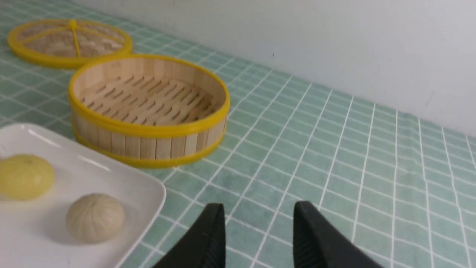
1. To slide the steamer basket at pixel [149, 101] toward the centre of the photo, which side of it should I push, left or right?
left
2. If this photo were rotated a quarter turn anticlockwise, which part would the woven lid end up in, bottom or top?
bottom
